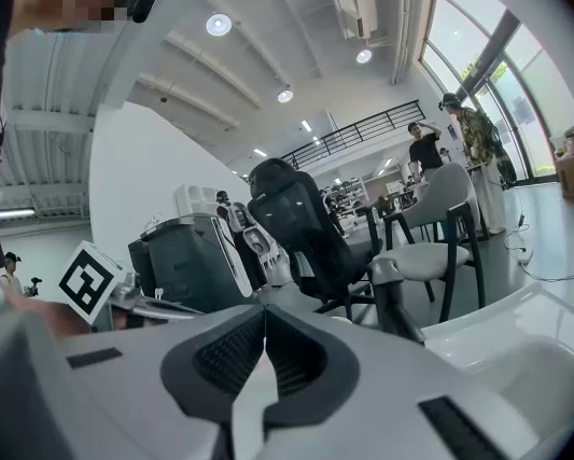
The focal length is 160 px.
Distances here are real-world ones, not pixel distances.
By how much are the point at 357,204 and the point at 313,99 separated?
4028 millimetres

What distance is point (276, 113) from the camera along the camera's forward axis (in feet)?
17.45

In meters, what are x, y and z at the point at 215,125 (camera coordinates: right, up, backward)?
(-2.662, 4.043, -5.210)

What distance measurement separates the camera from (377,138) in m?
4.56

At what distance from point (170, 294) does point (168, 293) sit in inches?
0.94

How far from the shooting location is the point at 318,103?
5.00 meters

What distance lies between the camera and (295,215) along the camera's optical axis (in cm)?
78.3

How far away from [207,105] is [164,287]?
6.15 metres

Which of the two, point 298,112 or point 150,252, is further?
point 298,112

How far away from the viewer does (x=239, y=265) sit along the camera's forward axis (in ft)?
4.62

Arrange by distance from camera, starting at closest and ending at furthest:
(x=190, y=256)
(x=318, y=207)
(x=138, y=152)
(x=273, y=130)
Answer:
(x=318, y=207)
(x=190, y=256)
(x=138, y=152)
(x=273, y=130)

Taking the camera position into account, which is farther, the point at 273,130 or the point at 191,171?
the point at 273,130

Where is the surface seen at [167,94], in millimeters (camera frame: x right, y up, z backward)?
(-3589, 4234, -3294)

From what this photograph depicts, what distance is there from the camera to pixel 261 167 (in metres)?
0.76

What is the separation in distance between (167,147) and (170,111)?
339.8 centimetres

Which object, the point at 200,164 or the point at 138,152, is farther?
the point at 200,164

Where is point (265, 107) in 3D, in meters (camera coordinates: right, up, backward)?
(-0.706, 4.530, -5.076)

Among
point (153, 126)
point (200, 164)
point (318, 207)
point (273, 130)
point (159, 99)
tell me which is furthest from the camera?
point (273, 130)

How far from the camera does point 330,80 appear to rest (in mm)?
4301

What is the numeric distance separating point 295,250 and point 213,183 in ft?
9.40

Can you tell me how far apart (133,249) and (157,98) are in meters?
5.47

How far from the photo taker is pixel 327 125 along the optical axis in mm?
5553

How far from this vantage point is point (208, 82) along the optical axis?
12.237ft
